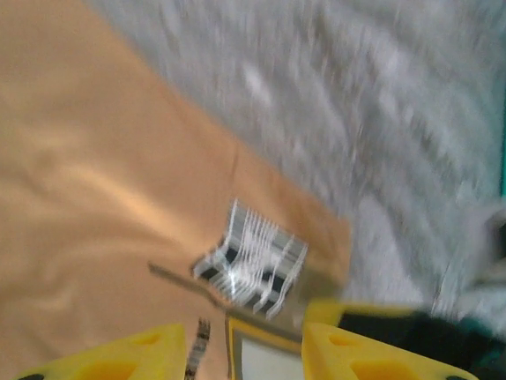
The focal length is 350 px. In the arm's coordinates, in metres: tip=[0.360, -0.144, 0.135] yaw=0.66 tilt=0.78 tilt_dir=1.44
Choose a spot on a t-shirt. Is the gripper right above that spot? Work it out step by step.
T-shirt: at (67, 176)
Where the gripper would land: (123, 290)
Error right in the image: about -0.030 m
Error up in the image: about 0.059 m
Image right, in the arm's axes = (cos(yaw), sin(yaw)) = (cos(0.66), sin(0.66)) = (0.790, 0.613)
Image up, in the arm's axes = (-sin(yaw), cos(yaw)) = (-0.613, 0.790)
Move = error right * image right + error up * image up = -0.030 * (0.790, 0.613) + 0.059 * (-0.613, 0.790) = (-0.060, 0.028) m
Goal = tip + move = (0.360, -0.144) + (-0.060, 0.028) = (0.300, -0.116) m
Length of the move = sqrt((-0.060)^2 + 0.028^2) = 0.066 m
Lined up (within 0.02 m)? 0.066 >= 0.02, so no
